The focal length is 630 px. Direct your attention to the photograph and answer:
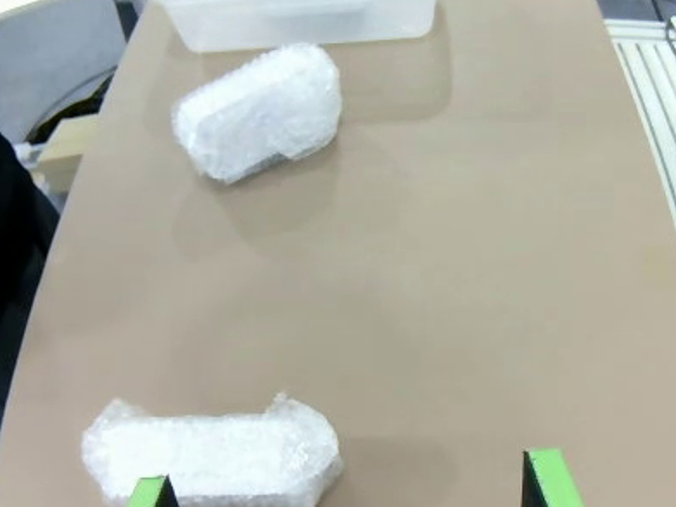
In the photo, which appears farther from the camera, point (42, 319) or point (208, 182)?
point (208, 182)

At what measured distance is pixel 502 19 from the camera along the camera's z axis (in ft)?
2.273

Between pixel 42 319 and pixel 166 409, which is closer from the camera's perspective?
pixel 166 409

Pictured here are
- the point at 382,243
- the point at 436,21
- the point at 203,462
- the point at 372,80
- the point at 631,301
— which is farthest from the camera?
the point at 436,21

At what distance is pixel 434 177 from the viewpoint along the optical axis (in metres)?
0.573

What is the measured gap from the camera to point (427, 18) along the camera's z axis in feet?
2.152

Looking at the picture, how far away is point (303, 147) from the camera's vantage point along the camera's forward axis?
1.909ft

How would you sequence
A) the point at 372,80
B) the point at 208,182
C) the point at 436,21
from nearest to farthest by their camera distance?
the point at 208,182, the point at 372,80, the point at 436,21

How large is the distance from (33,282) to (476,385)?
583mm

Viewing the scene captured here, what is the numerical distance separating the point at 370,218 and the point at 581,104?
0.258 meters

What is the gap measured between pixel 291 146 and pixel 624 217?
31.1 centimetres

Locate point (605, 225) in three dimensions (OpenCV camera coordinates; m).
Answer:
(0.236, -0.027, 0.522)

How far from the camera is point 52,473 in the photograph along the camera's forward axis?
460 mm

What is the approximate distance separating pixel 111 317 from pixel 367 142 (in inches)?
11.47

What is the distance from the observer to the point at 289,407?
0.388 metres

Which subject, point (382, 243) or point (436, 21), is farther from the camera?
point (436, 21)

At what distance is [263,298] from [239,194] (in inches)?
4.72

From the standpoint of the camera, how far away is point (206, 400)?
0.480 meters

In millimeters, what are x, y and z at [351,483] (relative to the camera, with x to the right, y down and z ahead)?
(10, 164, 429)

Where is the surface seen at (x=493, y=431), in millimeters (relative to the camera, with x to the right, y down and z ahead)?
(114, 129, 437)

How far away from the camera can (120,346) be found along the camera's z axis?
517mm

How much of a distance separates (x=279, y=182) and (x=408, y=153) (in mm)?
126

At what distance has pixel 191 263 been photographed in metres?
0.555
